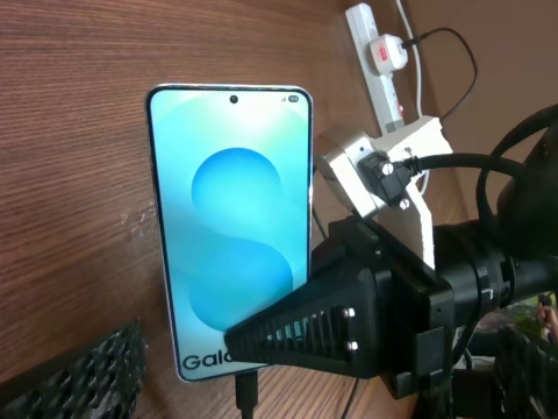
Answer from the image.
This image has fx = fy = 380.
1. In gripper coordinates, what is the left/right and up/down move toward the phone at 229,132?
left: 38 mm, up: 34 mm
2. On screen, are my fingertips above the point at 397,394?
yes
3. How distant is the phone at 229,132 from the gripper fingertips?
93 mm
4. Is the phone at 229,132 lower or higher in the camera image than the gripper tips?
higher
